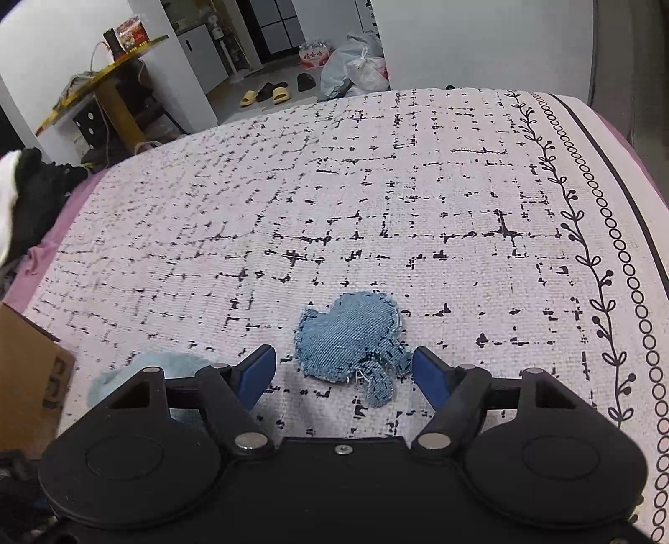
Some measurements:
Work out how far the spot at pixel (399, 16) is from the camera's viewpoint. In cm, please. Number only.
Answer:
89.5
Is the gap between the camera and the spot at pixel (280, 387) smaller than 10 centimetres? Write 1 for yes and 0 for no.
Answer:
0
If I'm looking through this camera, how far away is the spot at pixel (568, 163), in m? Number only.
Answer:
0.212
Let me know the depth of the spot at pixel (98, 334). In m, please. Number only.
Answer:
0.231
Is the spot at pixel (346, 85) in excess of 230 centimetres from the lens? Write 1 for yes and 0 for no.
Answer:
0
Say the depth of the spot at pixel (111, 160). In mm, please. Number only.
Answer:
1086
